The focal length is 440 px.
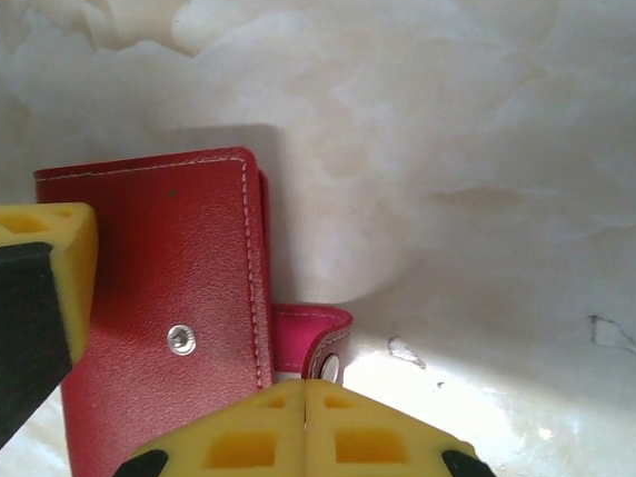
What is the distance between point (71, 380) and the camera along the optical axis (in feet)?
0.438

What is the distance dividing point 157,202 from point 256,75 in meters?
0.046

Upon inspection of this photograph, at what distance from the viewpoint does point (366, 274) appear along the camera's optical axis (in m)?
0.124

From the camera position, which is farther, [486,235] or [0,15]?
[0,15]

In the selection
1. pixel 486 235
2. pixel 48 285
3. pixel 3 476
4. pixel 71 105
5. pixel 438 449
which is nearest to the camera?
pixel 438 449

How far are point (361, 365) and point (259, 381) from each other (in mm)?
31

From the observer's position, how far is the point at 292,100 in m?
0.122

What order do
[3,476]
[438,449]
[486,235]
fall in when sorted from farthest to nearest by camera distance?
1. [3,476]
2. [486,235]
3. [438,449]

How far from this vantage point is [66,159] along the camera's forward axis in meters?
0.143

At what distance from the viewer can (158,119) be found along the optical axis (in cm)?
13.3

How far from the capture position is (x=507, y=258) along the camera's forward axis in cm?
11.5

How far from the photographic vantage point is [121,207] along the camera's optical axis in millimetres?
121

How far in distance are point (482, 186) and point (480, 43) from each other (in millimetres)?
35

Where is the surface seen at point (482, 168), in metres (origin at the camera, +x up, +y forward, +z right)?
(0.018, 0.113, 0.042)

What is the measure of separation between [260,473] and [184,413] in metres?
0.074

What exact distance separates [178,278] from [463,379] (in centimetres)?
8.3

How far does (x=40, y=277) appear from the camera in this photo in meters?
0.085

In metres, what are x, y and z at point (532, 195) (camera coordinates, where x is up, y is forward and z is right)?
(0.011, 0.111, 0.054)

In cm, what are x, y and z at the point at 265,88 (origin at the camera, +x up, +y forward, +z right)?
(4.3, 12.3, -1.5)

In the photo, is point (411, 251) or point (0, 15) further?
point (0, 15)

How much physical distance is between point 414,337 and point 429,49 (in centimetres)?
7.7

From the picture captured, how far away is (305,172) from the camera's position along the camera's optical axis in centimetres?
12.4

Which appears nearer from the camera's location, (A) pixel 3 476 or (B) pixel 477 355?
(B) pixel 477 355
